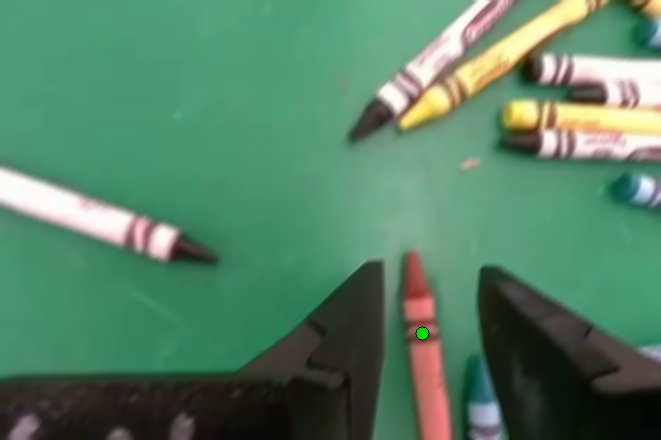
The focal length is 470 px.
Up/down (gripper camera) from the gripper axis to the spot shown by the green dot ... Down
